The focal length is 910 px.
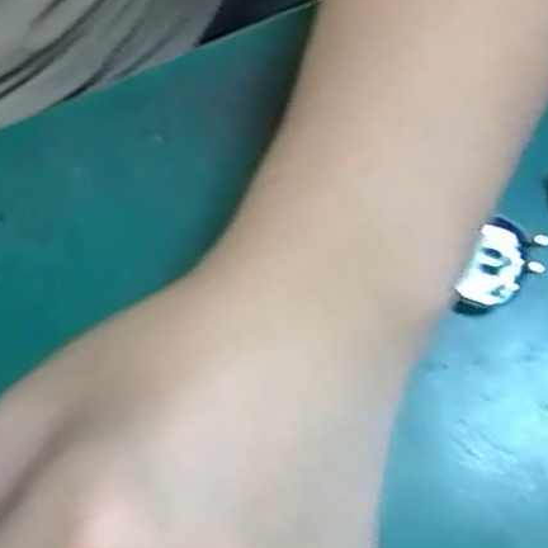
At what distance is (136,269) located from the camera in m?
0.274

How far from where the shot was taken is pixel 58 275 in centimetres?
27.2

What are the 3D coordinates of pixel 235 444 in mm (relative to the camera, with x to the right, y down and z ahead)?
(-8, 34, 184)

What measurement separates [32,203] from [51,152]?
17mm

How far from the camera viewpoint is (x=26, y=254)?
27.3 cm

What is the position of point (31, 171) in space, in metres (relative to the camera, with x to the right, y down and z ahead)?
(-0.076, -0.032, 0.279)

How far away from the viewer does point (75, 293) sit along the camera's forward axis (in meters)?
0.271

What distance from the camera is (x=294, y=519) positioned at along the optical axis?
7.36 inches

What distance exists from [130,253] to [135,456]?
0.111 m

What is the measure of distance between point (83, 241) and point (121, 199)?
0.057ft

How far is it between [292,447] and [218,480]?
0.069 ft

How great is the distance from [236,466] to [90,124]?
141 mm

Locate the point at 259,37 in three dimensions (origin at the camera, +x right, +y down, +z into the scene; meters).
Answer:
(-0.005, -0.073, 0.275)

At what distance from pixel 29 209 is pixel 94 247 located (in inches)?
0.93

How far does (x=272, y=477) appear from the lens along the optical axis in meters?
0.187

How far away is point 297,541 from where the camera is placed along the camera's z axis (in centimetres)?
18.7

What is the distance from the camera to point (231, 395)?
0.628ft

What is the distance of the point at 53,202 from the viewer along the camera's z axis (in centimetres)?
27.8
